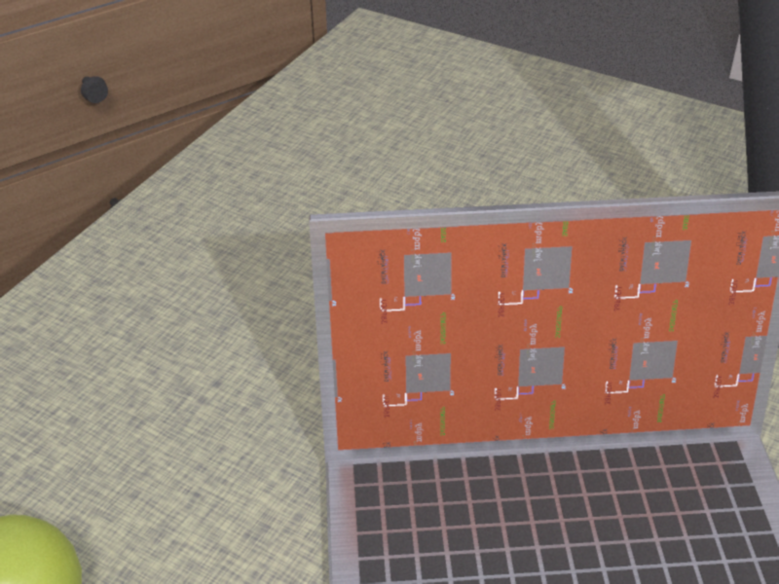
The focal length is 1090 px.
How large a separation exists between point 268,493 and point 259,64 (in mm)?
652

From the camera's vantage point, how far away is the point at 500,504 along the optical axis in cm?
70.8

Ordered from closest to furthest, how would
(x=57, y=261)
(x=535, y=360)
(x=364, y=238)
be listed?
(x=364, y=238), (x=535, y=360), (x=57, y=261)

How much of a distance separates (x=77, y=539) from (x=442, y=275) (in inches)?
11.53

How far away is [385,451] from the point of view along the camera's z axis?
73.6 cm

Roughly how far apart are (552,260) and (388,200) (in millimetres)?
324

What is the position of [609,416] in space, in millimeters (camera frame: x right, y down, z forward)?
(148, 84, 732)

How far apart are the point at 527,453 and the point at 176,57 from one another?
65.4 cm

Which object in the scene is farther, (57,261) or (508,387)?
(57,261)

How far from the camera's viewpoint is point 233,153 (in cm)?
102.4

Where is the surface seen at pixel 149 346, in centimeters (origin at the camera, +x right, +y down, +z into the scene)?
(-18.4, 4.2, 83.5)

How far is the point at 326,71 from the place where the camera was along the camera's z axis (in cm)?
113.2

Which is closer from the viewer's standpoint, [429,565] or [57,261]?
[429,565]

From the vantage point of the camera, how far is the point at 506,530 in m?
0.692

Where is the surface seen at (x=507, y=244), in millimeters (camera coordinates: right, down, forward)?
(72, -29, 659)

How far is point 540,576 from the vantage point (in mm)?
667

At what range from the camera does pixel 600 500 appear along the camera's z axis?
2.326 ft

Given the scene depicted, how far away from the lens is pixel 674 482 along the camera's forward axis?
71.9 cm

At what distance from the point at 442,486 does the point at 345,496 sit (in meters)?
0.065

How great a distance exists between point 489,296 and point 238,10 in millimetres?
639

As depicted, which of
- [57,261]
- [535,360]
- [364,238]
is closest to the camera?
[364,238]

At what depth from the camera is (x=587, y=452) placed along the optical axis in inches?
29.09
